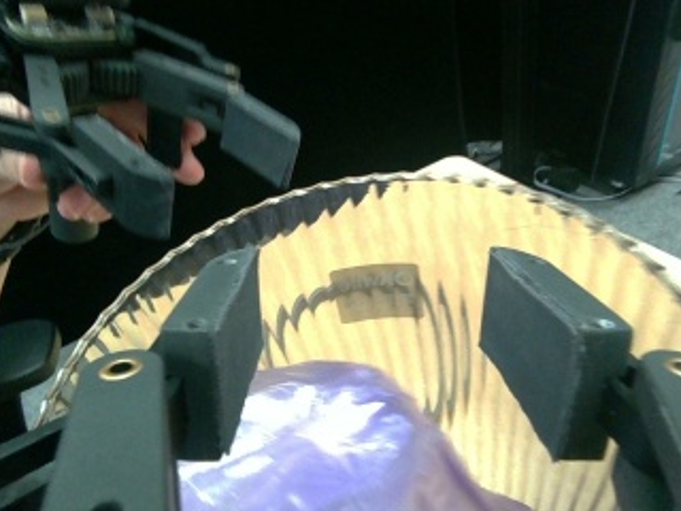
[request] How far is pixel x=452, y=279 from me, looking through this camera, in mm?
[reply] 228 millimetres
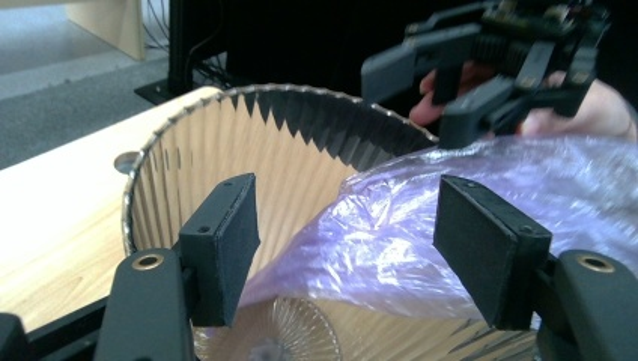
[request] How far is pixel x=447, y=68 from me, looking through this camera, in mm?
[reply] 223 millimetres
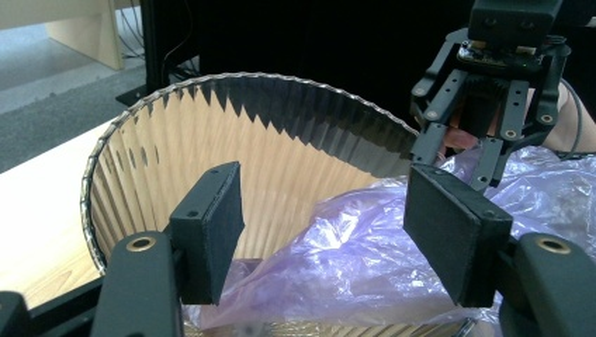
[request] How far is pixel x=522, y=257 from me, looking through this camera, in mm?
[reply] 61 millimetres
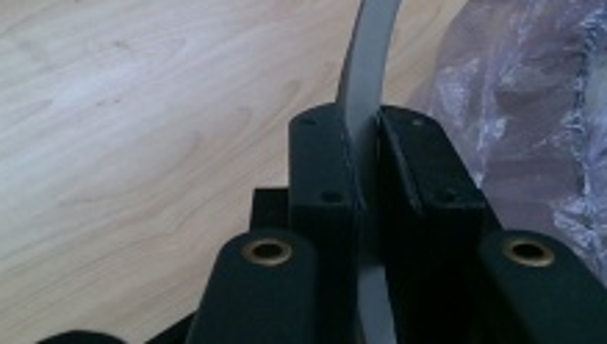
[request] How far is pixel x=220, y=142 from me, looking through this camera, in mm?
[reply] 407 millimetres
